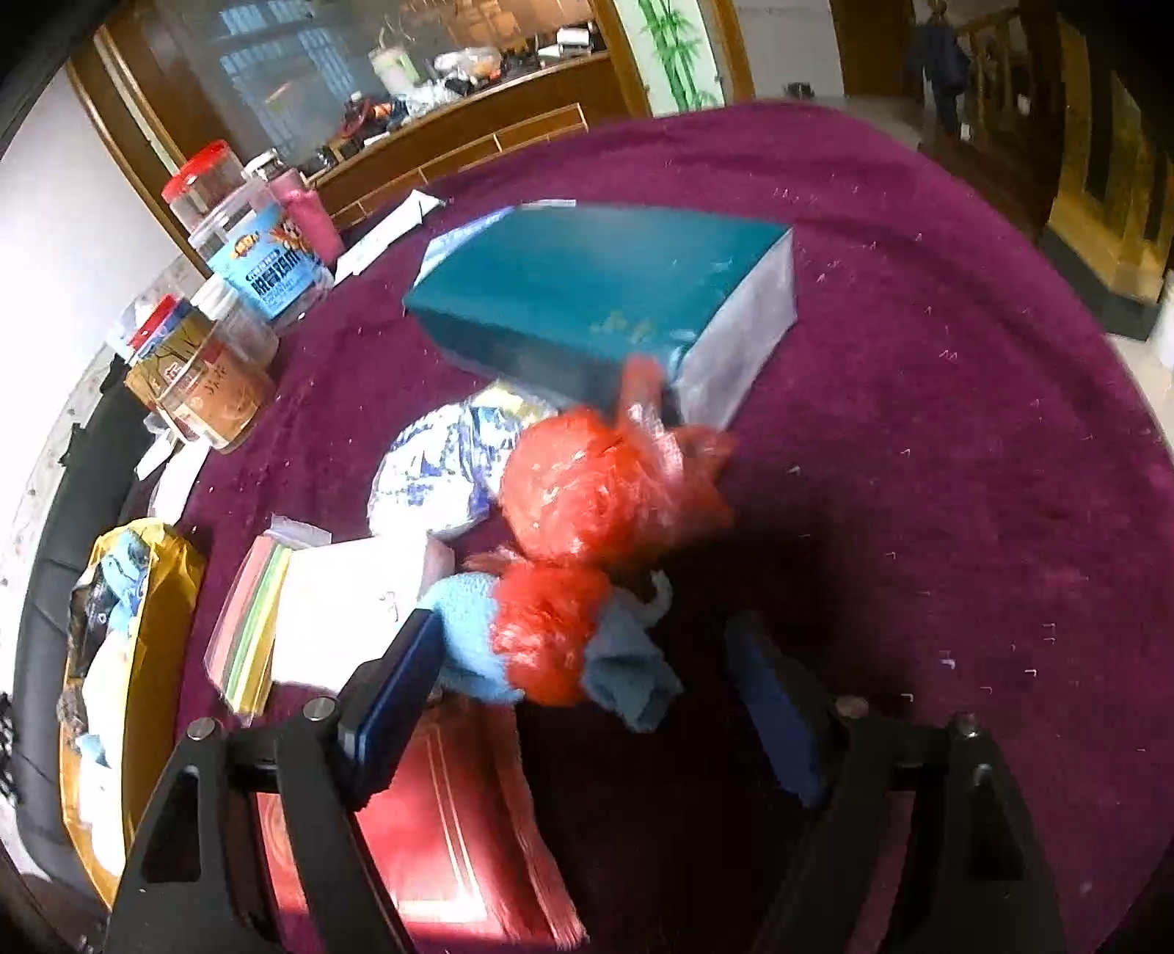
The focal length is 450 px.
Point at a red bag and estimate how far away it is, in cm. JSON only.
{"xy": [588, 492], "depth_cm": 11.8}
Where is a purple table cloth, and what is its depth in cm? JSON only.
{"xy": [947, 481], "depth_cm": 11.6}
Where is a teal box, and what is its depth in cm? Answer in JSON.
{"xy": [540, 296], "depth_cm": 14.1}
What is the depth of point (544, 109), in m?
0.730
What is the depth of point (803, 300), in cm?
17.6
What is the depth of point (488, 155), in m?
0.811
